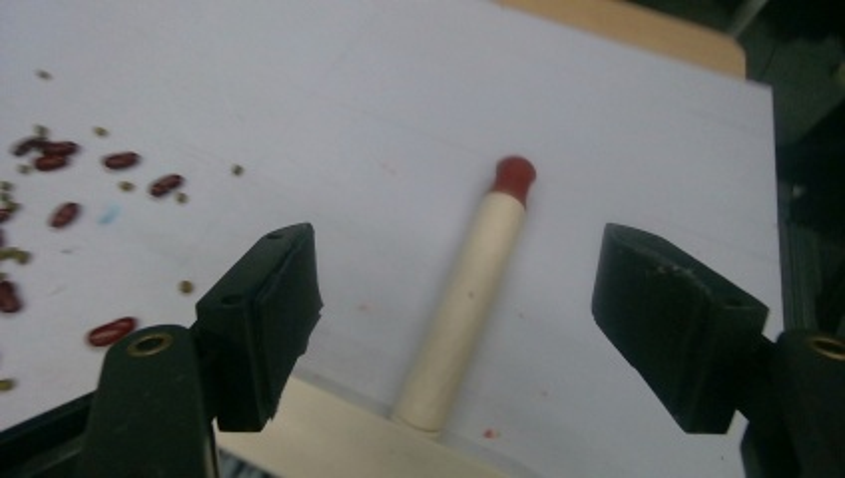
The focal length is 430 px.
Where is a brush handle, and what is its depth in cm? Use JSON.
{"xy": [429, 393], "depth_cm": 18.0}
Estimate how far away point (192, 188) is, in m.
0.219
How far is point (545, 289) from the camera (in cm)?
21.4
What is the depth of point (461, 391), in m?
0.185
